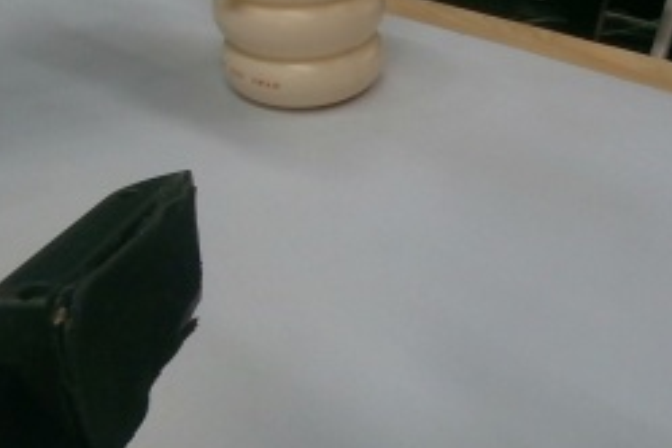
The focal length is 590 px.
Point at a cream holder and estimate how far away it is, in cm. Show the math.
Position in the image: (298, 1)
Edge pixels: (214, 6), (381, 6)
Span in pixels = 381 − 214 = 167 px
Physical span ≈ 9.4 cm
Depth = focal length × physical span ÷ span in pixels = 590 × 9.4 ÷ 167 = 33.2 cm
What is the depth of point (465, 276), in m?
0.245
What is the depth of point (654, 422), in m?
0.193
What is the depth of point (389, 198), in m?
0.287
